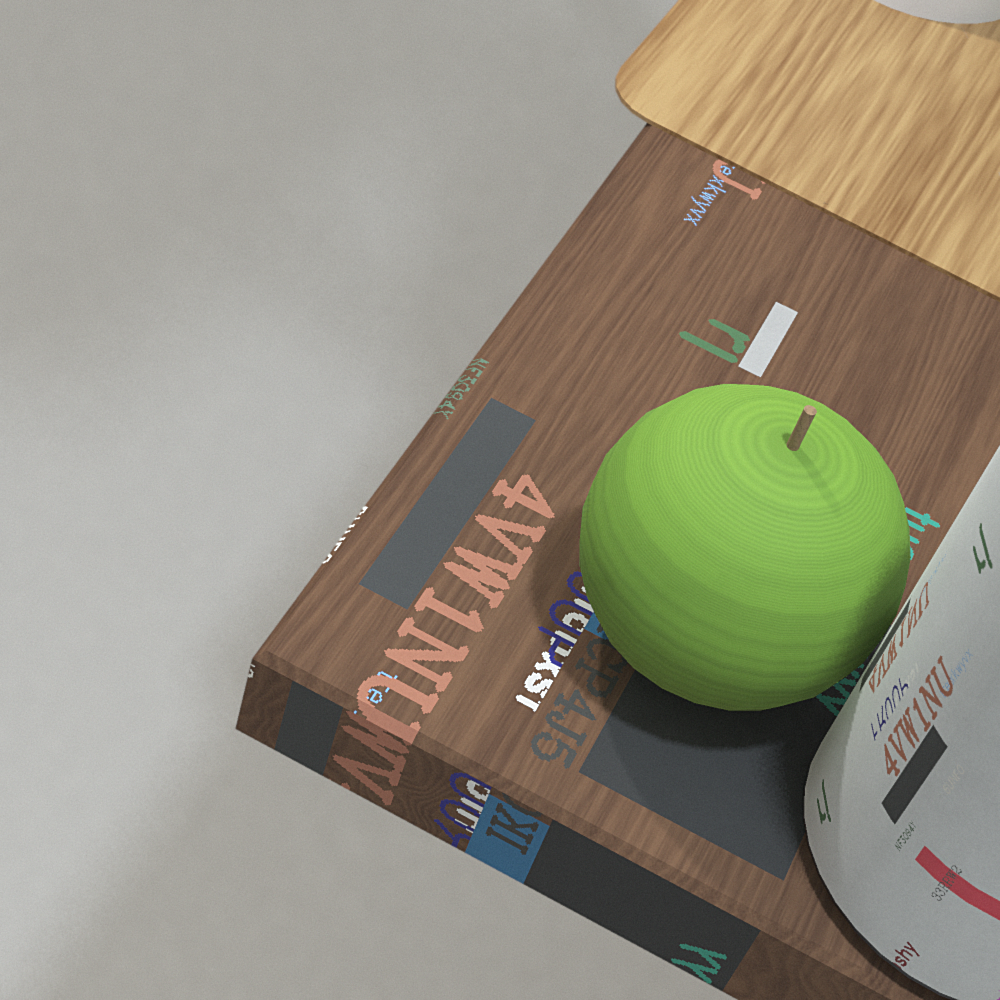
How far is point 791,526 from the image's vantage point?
15.57 inches

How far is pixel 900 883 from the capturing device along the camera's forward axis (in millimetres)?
388

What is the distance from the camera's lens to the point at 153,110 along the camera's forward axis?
158.7cm

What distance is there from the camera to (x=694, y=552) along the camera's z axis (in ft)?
1.30

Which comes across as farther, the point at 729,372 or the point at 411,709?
the point at 729,372

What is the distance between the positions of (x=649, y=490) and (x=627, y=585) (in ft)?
0.06

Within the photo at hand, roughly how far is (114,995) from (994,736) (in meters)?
0.84

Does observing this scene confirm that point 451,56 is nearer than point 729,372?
No

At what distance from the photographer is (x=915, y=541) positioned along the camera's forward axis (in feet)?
1.58

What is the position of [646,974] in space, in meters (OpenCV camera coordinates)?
(0.083, 0.268, 1.201)

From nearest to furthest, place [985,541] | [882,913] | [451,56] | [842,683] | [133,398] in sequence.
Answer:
[985,541] → [882,913] → [842,683] → [133,398] → [451,56]

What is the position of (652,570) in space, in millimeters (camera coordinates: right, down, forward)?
(29, 13, 401)

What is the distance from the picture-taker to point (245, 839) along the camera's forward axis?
1.20 meters

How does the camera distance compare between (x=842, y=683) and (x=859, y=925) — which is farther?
(x=842, y=683)

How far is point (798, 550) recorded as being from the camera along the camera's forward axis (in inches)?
15.54

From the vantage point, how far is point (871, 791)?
15.32 inches

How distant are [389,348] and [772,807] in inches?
42.41

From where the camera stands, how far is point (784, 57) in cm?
59.1

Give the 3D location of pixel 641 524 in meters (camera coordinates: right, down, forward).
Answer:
(0.027, 0.005, 0.403)

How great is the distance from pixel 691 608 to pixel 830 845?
0.175 ft

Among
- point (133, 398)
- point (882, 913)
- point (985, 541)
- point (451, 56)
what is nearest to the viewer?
point (985, 541)

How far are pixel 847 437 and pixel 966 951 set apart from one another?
99mm

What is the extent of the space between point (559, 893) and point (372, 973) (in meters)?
0.76
